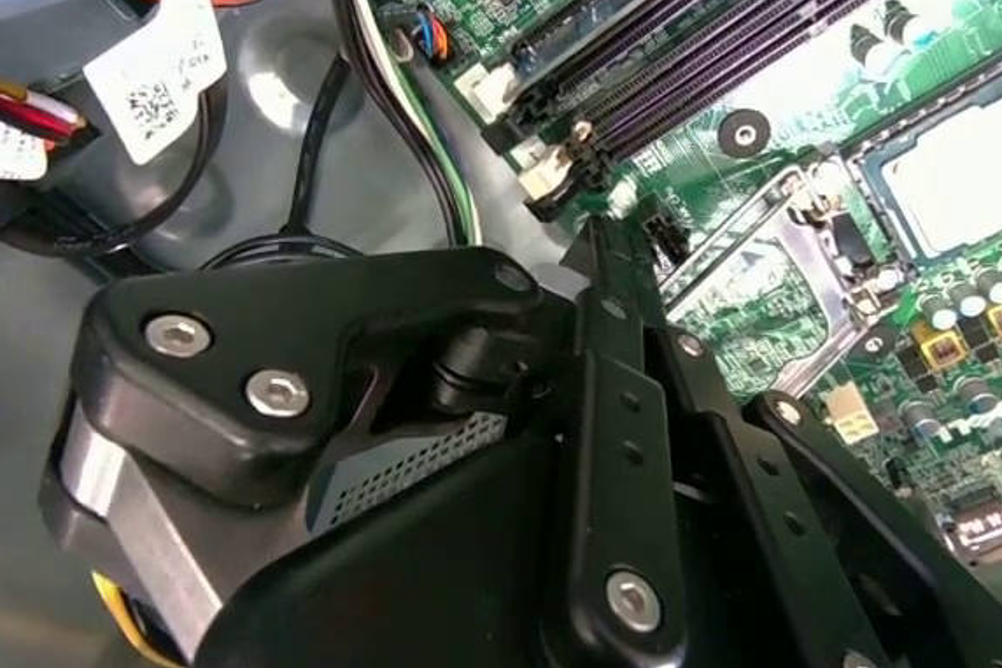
open gripper how much for the white paper tag at pixel x=148, y=79? Report lengths in cm. Just the number.
1.2
Checking: how far is the green motherboard at pixel x=915, y=165 from my camera right now? Report lengths in cm. Just the number.
15.8
Estimate the true distance between the white paper tag at pixel x=148, y=79 and the green motherboard at pixel x=915, y=165. Report lengths in cm. Just the number.
15.2
distance camera the white paper tag at pixel x=148, y=79
Report lengths in cm. Just the number.
8.0
